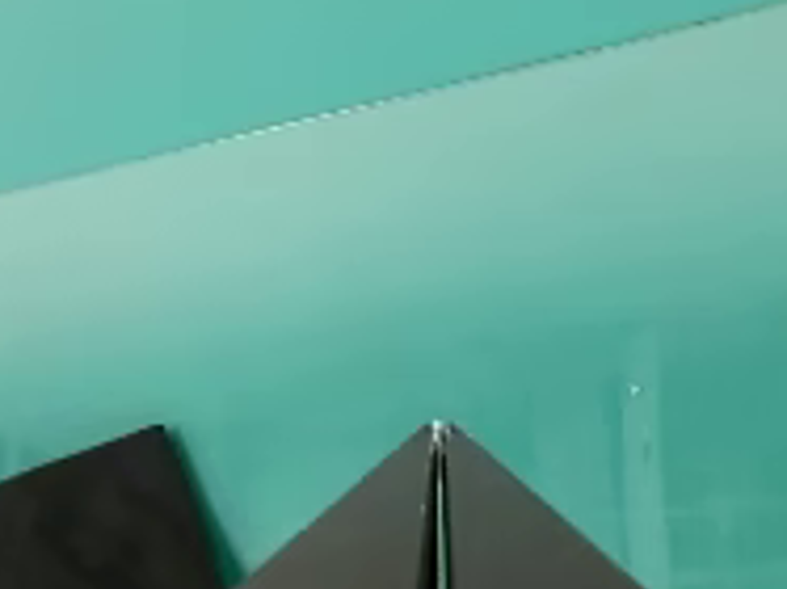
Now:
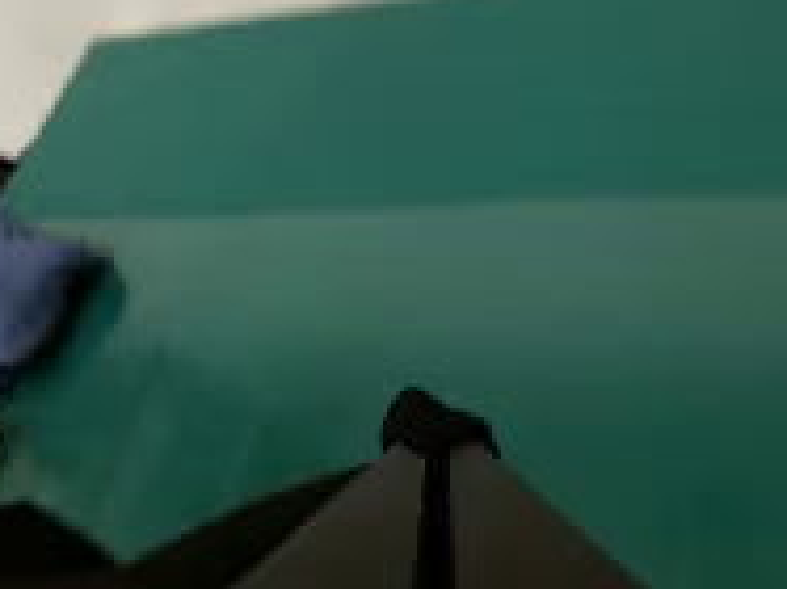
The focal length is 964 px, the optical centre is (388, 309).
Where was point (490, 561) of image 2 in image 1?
on the gripper
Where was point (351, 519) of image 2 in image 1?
on the gripper
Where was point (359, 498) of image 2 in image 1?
on the gripper
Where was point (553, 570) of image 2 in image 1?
on the gripper
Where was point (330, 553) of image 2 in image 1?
on the gripper
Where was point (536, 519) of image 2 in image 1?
on the gripper
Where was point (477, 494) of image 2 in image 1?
on the gripper
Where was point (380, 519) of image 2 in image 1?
on the gripper
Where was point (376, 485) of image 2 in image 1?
on the gripper
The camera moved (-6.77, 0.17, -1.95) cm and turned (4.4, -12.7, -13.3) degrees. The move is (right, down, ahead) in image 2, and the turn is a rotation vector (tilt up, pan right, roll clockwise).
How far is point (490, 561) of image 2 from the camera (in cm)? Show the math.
Match in image 1: it moves with the camera, so can't triangulate
Depth by eye ≈ 11.5 cm
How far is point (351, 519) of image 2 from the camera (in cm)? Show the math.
Match in image 1: it moves with the camera, so can't triangulate
Depth by eye ≈ 12.6 cm
